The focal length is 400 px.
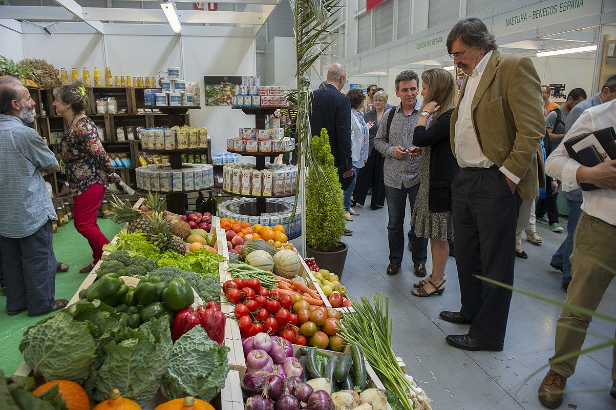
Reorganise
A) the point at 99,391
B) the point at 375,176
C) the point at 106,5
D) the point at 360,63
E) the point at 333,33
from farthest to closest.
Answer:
the point at 106,5 → the point at 360,63 → the point at 375,176 → the point at 333,33 → the point at 99,391

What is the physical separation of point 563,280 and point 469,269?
1.54m

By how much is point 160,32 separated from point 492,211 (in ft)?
23.2

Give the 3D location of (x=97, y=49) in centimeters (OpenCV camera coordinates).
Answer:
(-383, -281, 730)

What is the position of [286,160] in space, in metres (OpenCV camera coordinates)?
(-0.42, -0.88, 7.93)

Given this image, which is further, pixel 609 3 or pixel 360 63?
pixel 360 63

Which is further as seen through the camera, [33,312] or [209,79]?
[209,79]

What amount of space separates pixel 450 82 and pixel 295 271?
1.98 m

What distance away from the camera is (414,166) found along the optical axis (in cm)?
379

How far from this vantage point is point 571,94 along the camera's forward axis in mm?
5242

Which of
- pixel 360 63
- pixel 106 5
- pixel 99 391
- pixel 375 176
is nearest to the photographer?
pixel 99 391

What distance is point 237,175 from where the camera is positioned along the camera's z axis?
14.9 feet

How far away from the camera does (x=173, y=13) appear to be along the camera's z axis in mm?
5844

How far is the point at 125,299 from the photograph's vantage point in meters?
1.68

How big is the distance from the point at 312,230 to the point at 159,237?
1.43 m

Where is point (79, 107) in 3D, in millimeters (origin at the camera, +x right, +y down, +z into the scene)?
(-2271, -968, 3998)

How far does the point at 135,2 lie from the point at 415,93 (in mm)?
17724

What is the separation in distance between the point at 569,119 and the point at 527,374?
280 cm

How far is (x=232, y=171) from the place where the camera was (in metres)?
4.61

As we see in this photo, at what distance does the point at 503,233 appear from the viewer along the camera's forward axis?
258 cm

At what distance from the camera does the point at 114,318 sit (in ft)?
4.63

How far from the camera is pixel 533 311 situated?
340 centimetres

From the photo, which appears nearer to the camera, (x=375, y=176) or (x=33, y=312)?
(x=33, y=312)
